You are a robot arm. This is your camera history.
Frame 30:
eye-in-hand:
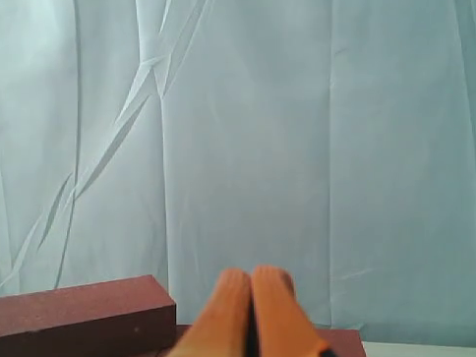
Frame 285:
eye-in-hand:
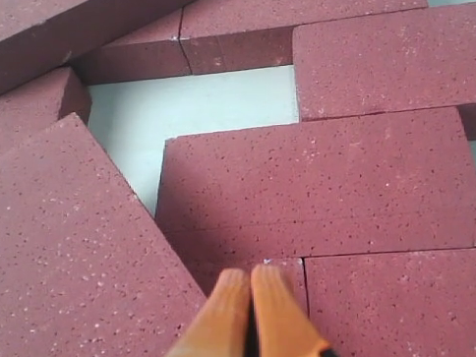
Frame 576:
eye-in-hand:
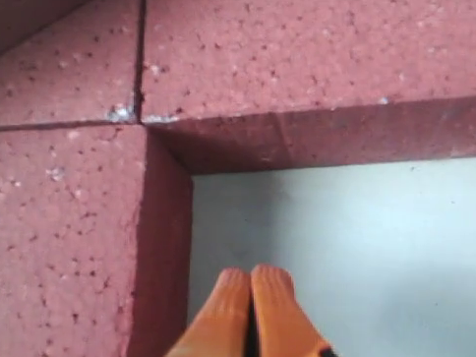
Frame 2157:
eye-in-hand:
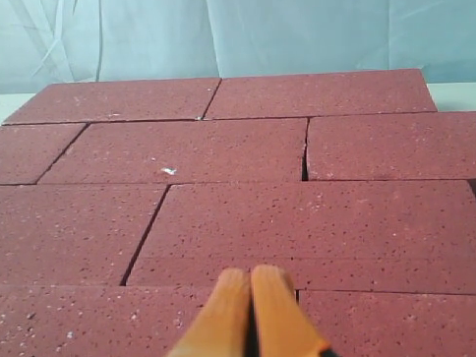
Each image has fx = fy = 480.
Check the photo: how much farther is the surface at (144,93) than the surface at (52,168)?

I'd say 0.127 m.

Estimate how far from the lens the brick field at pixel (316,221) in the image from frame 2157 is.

Looks like 0.346 m.

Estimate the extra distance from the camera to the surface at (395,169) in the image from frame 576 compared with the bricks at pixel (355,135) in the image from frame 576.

Looks like 0.024 m.

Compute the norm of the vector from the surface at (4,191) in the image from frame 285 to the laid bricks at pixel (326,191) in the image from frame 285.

Roughly 0.227 m in a straight line.

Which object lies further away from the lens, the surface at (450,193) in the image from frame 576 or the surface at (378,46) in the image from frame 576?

I'd go with the surface at (450,193) in the image from frame 576.

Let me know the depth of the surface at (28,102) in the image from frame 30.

That's 0.735 m.

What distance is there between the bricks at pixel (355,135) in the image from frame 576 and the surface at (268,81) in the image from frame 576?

Looks like 0.032 m.

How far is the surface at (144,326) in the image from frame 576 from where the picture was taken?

The surface at (144,326) in the image from frame 576 sits about 0.121 m away.

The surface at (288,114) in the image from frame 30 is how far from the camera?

Somewhere near 0.687 m.

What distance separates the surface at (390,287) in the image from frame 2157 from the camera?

I'd estimate 0.287 m.

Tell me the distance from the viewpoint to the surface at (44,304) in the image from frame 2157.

0.309 m from the camera.

